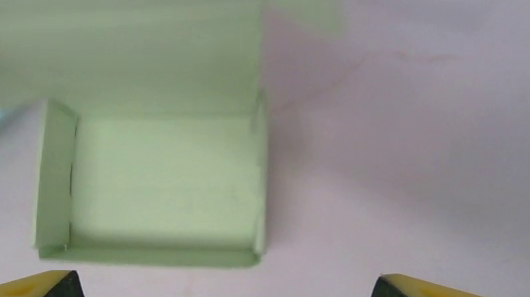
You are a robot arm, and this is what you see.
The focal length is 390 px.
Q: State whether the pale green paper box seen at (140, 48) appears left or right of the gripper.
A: left
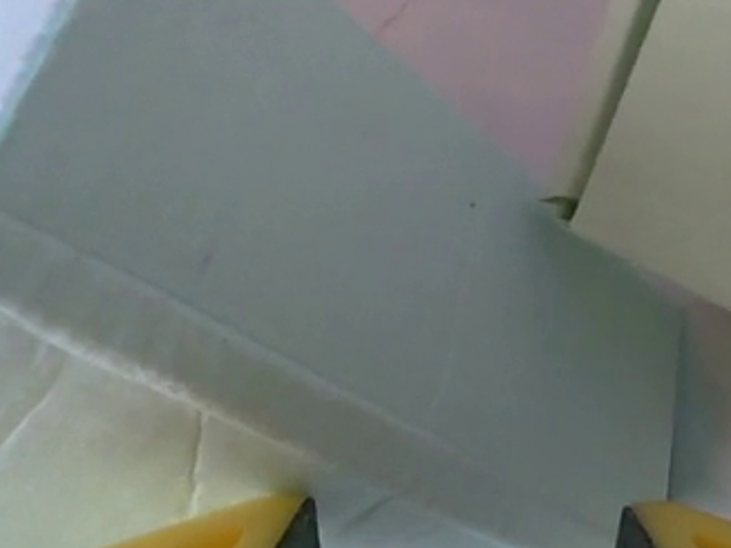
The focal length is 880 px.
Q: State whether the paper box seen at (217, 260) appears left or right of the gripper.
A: left
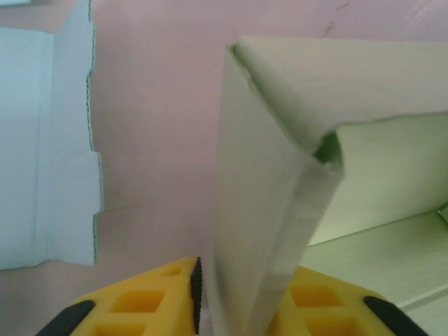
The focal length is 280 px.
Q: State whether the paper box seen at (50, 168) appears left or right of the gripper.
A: left
